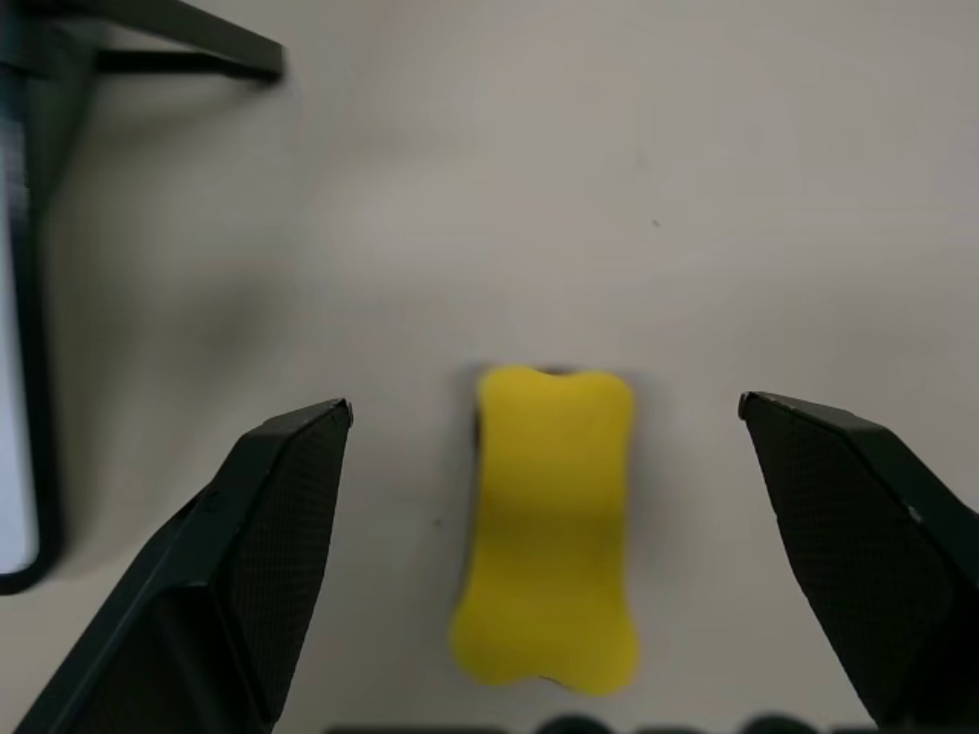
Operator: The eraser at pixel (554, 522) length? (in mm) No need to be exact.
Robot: 69 millimeters
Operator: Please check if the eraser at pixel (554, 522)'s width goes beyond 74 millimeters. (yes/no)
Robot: no
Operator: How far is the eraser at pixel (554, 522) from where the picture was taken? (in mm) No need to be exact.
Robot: 138 millimeters
